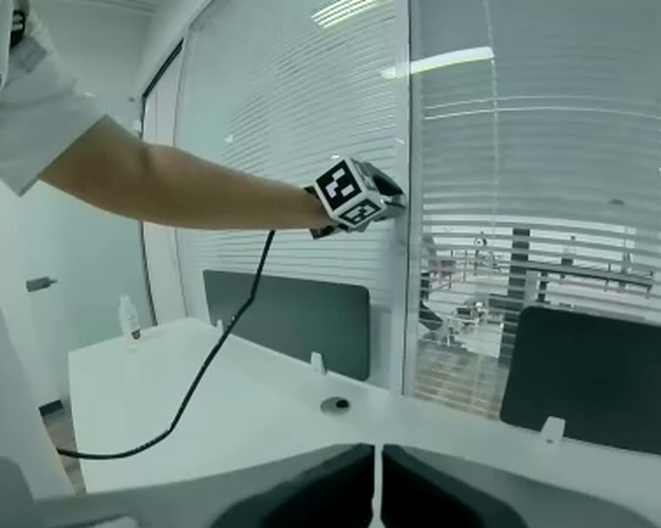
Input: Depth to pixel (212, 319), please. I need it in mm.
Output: 1086 millimeters.
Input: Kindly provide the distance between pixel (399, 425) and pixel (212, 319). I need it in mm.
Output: 911 millimeters.
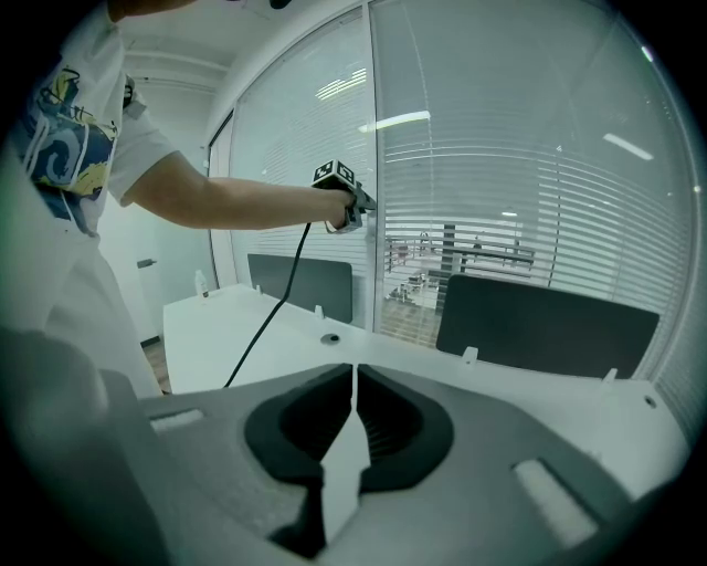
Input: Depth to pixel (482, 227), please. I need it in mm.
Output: 361 millimeters.
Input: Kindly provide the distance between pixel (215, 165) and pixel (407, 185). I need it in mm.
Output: 1985 millimeters.
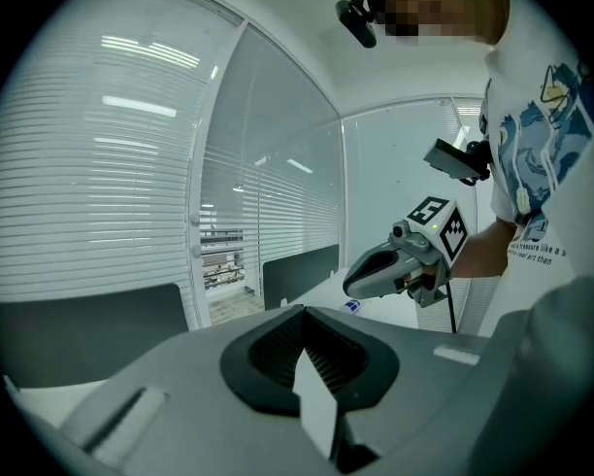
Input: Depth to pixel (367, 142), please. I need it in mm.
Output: 1108 millimeters.
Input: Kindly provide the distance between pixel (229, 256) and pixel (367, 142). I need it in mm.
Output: 1421 millimeters.
